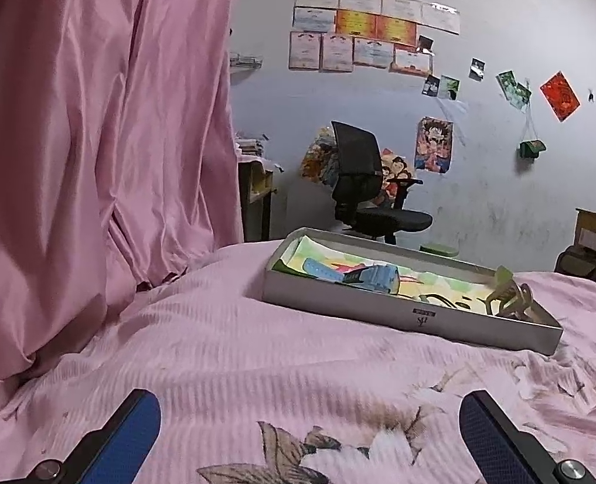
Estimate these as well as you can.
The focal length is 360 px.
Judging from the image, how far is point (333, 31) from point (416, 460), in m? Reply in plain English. The straight-line distance between point (333, 31) and point (416, 460) is 2.50m.
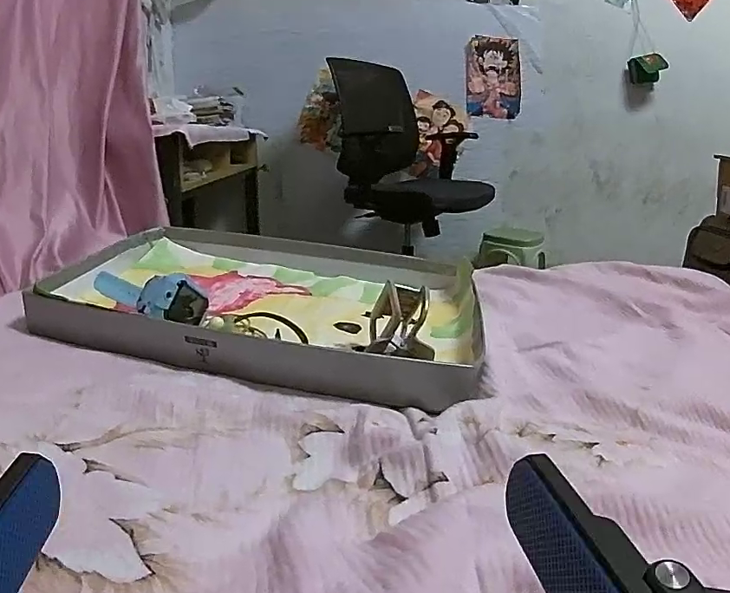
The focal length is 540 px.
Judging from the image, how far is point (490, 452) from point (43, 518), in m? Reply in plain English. The straight-line distance between point (490, 452) and point (43, 518) is 0.22m.
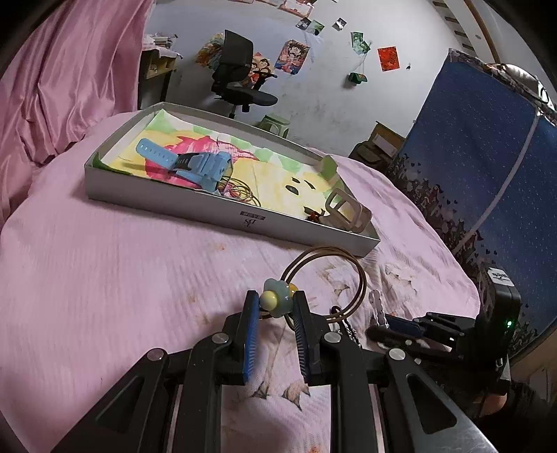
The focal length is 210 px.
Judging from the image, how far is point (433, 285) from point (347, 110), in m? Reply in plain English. The straight-line distance between point (433, 285) and point (347, 110) is 2.44m.
